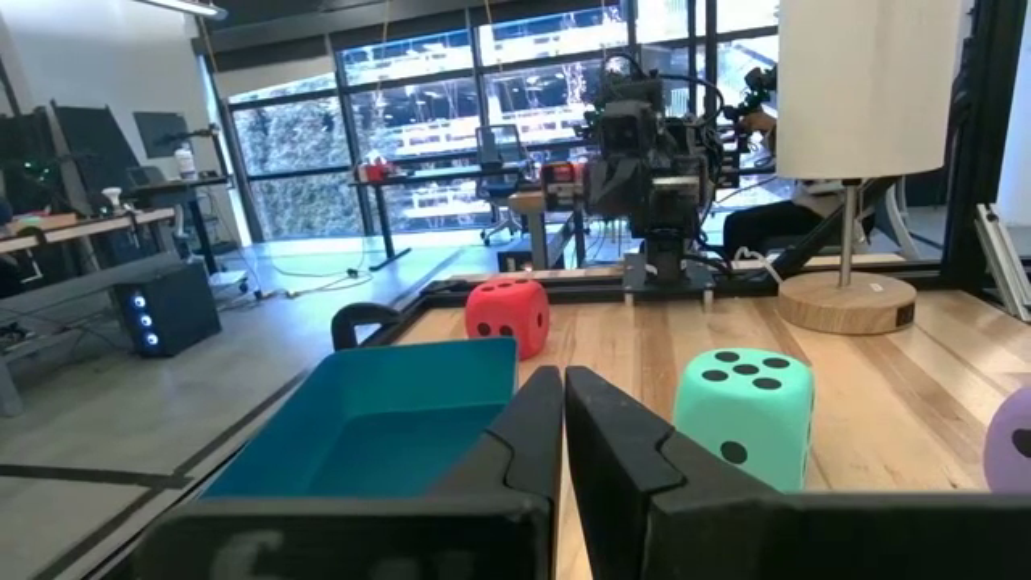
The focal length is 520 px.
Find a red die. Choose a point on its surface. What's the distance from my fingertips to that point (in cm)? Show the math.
Where the fingertips would meet: pixel (567, 386), depth ~ 11.0 cm
Red die: pixel (506, 306), depth ~ 58.6 cm
Ahead = object depth - fingertip depth = 58.6 - 11.0 = 47.6 cm
Right of the fingertips ~ -2.4 cm
Down from the fingertips ~ -0.6 cm
Distance = sqrt(ahead**2 + right**2 + down**2) = sqrt(47.6**2 + (-2.4)**2 + (-0.6)**2) = 47.7 cm
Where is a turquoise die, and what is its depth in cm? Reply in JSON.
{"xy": [743, 411], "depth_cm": 32.9}
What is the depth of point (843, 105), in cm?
50.9
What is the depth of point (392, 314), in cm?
71.8
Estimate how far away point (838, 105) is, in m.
0.512
